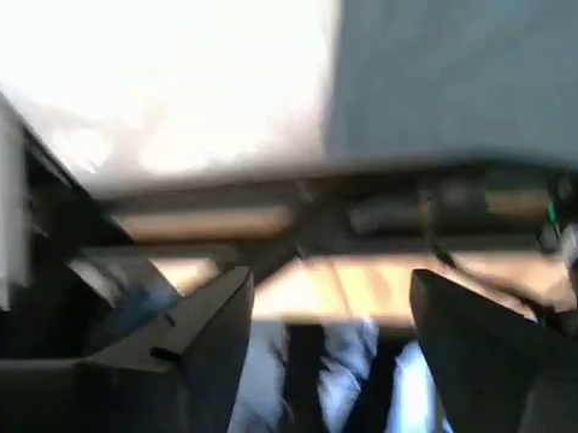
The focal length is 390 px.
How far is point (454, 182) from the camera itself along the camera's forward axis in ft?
0.724

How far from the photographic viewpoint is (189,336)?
0.217ft

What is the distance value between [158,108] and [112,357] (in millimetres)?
212

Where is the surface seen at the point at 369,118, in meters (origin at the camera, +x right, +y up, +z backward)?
(0.045, 0.055, -0.218)

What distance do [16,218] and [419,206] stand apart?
27.7cm

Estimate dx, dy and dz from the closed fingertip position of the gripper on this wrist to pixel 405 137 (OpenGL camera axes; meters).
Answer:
(0.054, 0.064, -0.113)

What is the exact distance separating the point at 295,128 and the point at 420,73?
76 mm

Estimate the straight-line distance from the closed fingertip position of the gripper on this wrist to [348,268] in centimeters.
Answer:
16.8

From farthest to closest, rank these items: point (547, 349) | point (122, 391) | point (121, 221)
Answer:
point (121, 221) > point (547, 349) > point (122, 391)

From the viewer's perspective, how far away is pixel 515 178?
211mm

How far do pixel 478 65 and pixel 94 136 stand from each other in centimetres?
24.3

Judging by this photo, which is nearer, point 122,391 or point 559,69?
point 122,391

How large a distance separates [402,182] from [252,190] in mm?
99

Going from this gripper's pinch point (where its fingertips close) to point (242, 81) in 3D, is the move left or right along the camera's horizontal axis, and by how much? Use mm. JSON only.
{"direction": "left", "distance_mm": 38}

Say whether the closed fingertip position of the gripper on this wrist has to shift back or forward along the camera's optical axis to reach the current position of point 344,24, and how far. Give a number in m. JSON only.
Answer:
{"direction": "forward", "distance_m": 0.076}

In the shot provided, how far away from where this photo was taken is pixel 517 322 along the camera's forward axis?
0.072 meters

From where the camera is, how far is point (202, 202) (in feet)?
0.907

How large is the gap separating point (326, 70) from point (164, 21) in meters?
0.088

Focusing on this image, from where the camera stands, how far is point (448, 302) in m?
0.083

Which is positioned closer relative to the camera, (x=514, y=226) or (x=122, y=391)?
(x=122, y=391)

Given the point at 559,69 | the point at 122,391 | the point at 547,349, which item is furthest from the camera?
the point at 559,69

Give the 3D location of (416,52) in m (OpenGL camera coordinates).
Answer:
(0.061, 0.079, -0.187)

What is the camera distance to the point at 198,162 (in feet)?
0.891

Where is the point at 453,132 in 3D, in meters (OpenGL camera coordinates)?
(0.091, 0.046, -0.214)

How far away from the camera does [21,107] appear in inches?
10.53

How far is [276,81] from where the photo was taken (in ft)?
0.702

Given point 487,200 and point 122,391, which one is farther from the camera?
point 487,200
